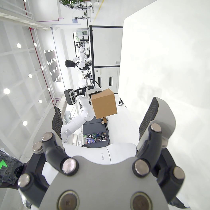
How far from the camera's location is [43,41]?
5812 mm

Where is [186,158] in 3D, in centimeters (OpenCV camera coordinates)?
(26.1, 17.2, 28.6)

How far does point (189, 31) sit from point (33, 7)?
26.789 feet

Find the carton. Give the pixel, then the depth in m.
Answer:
(104,103), 0.335 m

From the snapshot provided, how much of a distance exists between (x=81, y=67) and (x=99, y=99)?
211.4 cm

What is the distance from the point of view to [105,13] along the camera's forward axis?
3220 millimetres

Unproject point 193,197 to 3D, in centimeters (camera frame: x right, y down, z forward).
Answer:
(27.8, 29.3, 26.0)

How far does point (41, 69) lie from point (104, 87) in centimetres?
672.6

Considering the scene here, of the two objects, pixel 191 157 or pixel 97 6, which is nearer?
pixel 191 157

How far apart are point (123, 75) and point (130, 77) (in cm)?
11.8

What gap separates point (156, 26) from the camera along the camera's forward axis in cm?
34.1

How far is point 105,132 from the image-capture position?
567.6 cm

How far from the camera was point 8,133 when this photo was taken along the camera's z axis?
367.3 cm

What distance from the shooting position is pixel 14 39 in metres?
4.149

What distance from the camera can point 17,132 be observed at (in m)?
4.119

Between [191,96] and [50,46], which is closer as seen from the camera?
[191,96]

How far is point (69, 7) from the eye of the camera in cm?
450.9

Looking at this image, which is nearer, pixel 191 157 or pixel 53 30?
pixel 191 157
